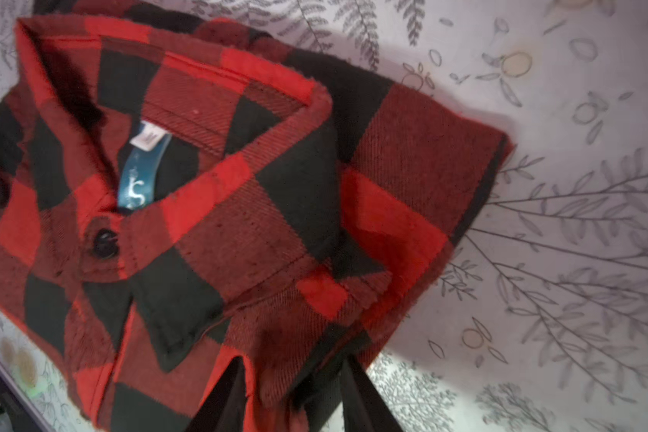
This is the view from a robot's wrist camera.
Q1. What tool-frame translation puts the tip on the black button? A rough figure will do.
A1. 83 millimetres to the left, 28 millimetres up and 39 millimetres forward in the hand's frame.

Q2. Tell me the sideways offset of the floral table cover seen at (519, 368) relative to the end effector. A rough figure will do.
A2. Estimate: 88 millimetres to the right.

